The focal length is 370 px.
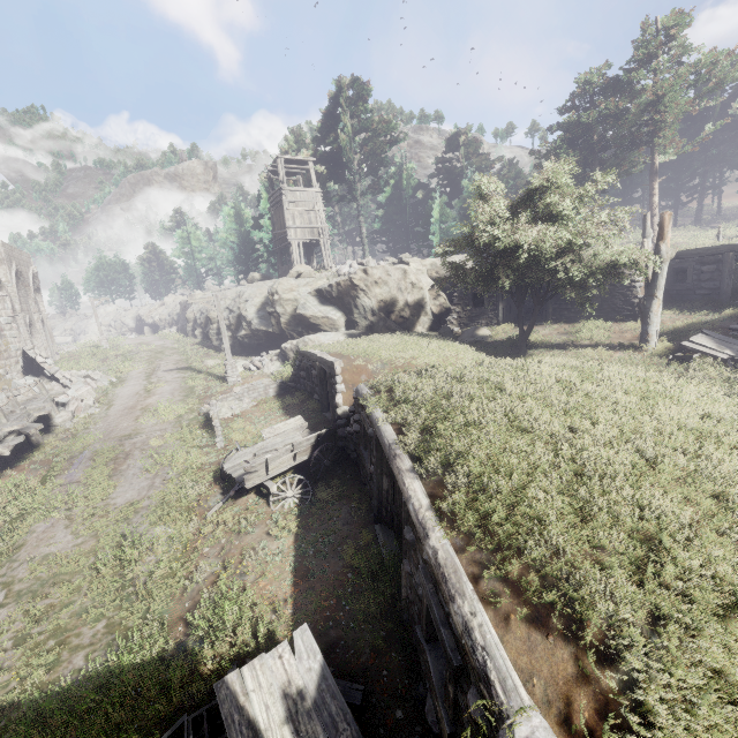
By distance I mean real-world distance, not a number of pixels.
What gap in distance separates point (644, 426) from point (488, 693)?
14.9 feet

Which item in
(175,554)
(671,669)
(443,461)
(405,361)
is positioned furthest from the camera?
(405,361)

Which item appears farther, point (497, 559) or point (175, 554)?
point (175, 554)

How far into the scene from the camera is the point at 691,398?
6613 millimetres

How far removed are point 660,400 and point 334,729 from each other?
272 inches

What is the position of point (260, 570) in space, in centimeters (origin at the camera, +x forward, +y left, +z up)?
(805, 238, -439)

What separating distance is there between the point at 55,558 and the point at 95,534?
0.85 metres

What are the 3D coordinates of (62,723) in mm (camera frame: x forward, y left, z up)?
(5508, 4570, -5293)

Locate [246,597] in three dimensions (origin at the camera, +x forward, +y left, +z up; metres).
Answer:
(7.14, 2.38, -4.43)

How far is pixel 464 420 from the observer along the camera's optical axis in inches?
261

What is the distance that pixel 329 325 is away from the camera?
2167 cm

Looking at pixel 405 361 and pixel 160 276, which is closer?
pixel 405 361

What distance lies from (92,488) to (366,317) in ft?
47.7

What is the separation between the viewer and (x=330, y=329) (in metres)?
21.8

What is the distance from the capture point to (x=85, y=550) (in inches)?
350

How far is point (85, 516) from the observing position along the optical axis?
33.2ft

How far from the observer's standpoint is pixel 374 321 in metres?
21.2

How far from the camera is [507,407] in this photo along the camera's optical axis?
6.49m

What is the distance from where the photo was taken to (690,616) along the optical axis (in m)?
3.19

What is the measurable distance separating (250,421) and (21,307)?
24.6m

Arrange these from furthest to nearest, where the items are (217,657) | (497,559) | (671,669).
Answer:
1. (217,657)
2. (497,559)
3. (671,669)

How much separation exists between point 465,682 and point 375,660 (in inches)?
115

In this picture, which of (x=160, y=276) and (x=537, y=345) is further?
(x=160, y=276)
